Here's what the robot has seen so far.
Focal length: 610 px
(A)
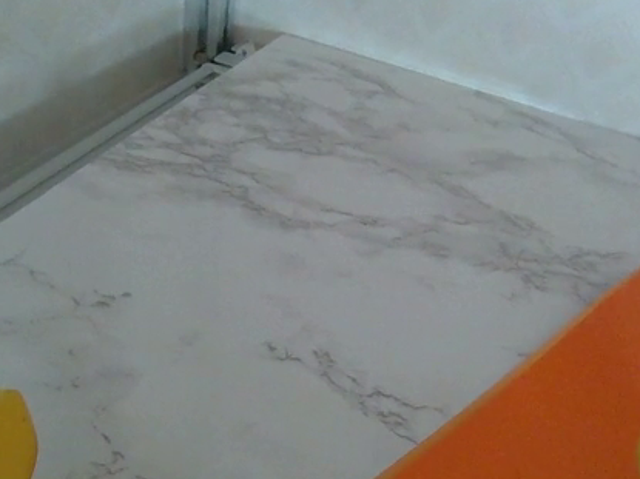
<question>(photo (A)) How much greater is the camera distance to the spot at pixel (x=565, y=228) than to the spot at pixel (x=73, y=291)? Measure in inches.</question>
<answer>3.5 in.</answer>
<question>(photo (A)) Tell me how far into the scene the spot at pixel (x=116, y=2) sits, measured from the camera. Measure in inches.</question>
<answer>16.9 in.</answer>
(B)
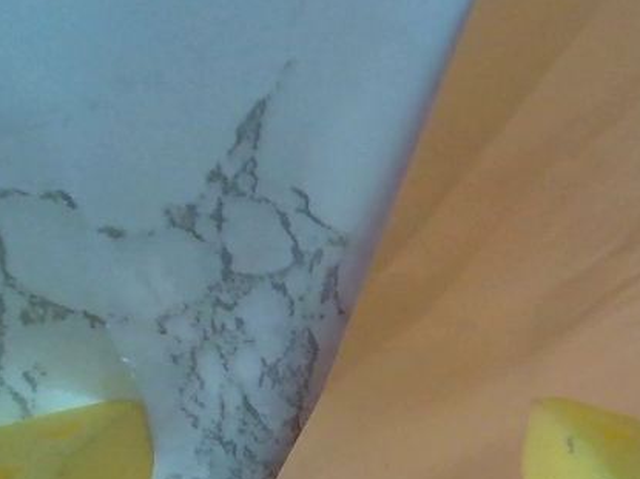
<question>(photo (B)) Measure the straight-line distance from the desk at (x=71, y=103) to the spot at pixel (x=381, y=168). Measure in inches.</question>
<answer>1.4 in.</answer>
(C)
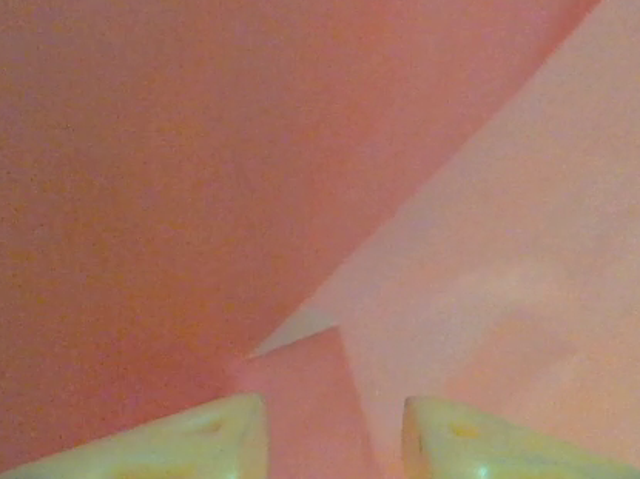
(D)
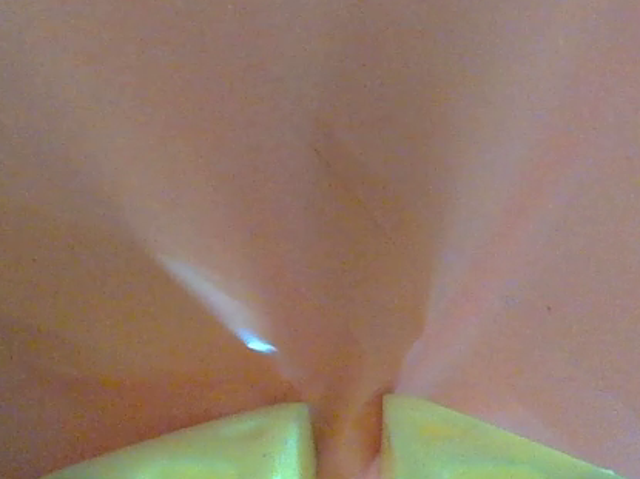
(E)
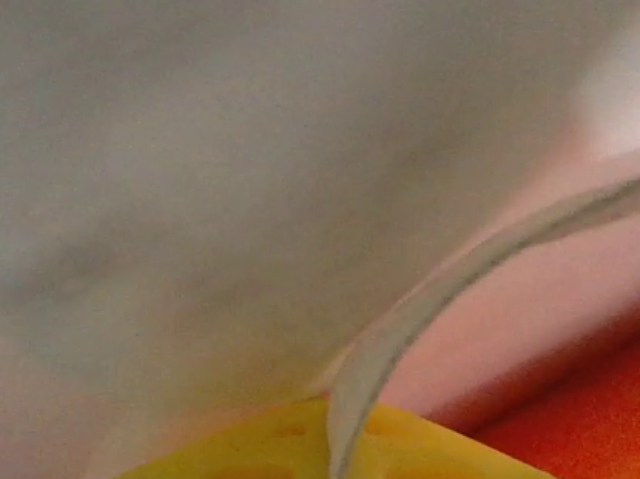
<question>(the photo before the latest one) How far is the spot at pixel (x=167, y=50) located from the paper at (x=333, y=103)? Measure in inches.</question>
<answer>0.8 in.</answer>
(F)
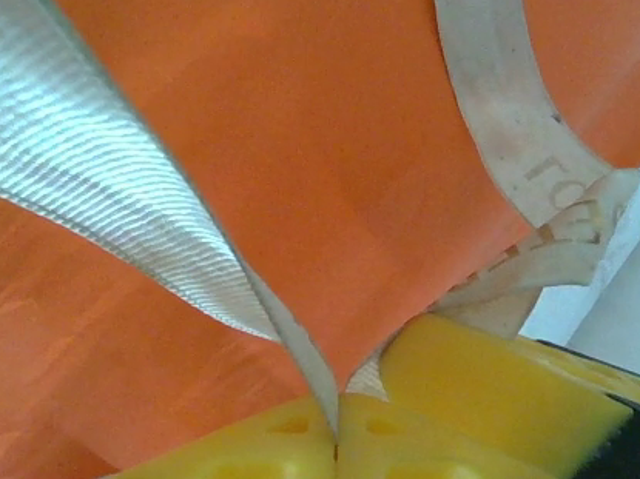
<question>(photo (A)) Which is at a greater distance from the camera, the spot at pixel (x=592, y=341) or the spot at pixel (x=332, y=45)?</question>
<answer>The spot at pixel (x=332, y=45).</answer>
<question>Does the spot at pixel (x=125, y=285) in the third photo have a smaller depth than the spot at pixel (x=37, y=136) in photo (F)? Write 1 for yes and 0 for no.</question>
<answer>0</answer>
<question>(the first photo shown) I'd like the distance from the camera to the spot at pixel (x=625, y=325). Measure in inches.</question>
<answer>11.0 in.</answer>
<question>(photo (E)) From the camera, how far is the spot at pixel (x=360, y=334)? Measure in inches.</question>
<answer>2.7 in.</answer>
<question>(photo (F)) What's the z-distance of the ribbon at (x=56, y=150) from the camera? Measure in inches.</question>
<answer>3.6 in.</answer>
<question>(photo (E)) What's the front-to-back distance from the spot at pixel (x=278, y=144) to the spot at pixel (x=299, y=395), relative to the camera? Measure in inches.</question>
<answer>1.8 in.</answer>
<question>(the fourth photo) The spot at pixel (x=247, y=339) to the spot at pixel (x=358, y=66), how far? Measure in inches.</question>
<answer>1.4 in.</answer>
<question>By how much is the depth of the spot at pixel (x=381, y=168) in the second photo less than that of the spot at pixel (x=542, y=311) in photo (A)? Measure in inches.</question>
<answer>8.3 in.</answer>
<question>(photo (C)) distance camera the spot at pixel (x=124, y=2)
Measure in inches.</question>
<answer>3.8 in.</answer>
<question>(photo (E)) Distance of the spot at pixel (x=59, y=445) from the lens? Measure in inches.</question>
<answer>2.4 in.</answer>
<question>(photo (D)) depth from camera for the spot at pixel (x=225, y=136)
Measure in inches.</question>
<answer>2.6 in.</answer>
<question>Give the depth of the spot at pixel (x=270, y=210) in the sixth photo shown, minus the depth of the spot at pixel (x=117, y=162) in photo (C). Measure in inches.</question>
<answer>1.0 in.</answer>
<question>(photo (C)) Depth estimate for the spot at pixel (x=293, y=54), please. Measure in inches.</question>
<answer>4.6 in.</answer>
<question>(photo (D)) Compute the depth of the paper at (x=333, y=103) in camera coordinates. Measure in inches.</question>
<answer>2.8 in.</answer>
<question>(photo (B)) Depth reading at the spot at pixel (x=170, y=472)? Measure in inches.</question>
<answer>3.9 in.</answer>
